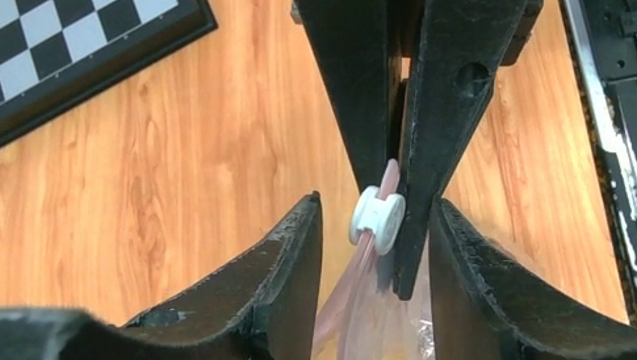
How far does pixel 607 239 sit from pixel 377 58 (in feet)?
1.10

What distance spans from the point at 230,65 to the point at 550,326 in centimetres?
46.7

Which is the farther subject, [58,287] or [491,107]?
[58,287]

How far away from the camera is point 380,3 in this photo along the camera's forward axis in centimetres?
11.4

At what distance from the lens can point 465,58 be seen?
121 millimetres

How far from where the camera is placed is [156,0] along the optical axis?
49.6cm

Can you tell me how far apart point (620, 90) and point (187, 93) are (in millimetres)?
362

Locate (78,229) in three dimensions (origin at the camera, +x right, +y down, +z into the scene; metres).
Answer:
(-0.208, 0.042, 0.526)

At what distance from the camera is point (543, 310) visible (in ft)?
0.25

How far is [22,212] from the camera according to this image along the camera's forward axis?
1.792 ft

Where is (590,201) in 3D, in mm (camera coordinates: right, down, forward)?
(200, 16, 400)

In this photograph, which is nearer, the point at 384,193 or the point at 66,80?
the point at 384,193

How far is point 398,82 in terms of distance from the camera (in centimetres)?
14.4

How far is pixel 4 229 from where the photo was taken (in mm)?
549

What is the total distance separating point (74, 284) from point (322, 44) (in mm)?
458

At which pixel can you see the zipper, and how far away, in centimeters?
(378,220), 14.9 centimeters

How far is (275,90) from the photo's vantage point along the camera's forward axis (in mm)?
491

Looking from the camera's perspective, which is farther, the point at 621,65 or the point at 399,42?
the point at 621,65
